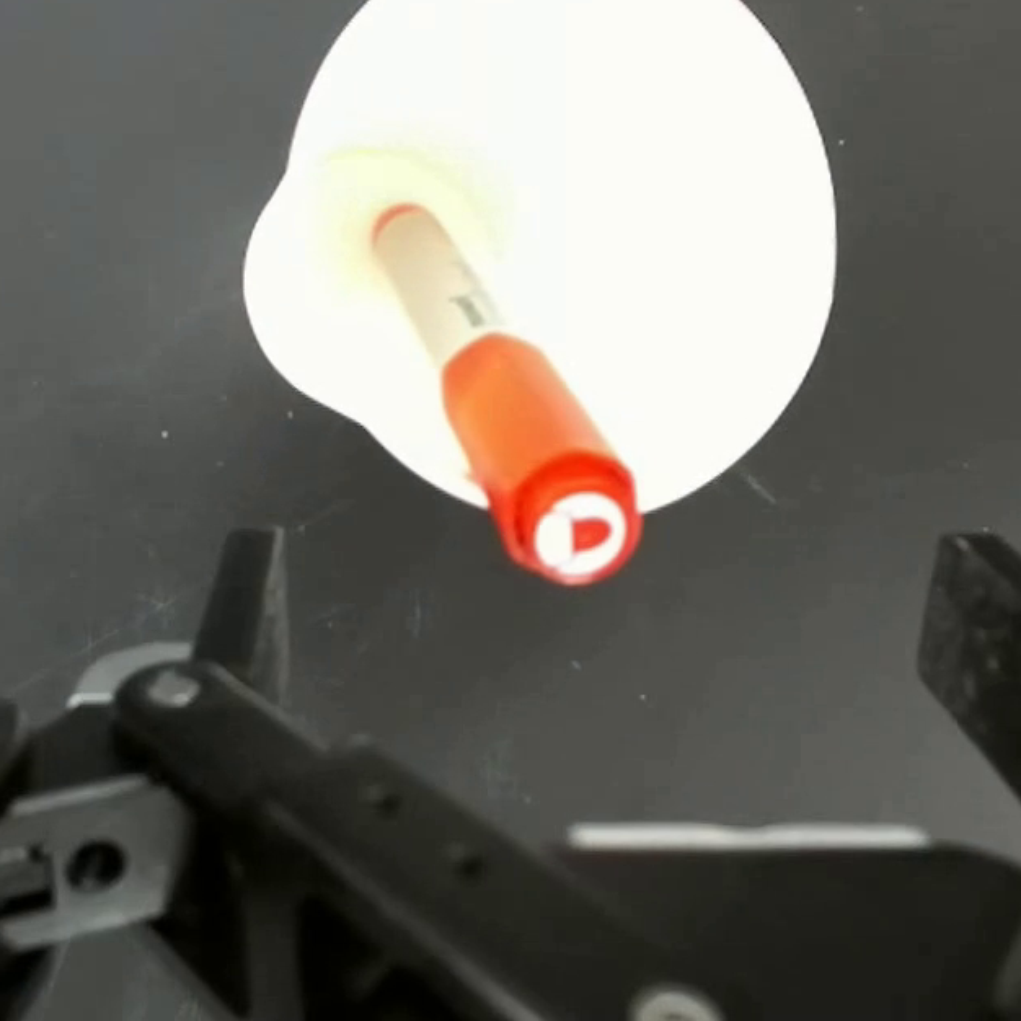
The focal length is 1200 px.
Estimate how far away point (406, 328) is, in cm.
21.3
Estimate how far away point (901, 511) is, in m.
0.335
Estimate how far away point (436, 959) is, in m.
0.078
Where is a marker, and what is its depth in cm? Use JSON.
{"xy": [547, 468], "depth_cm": 14.9}
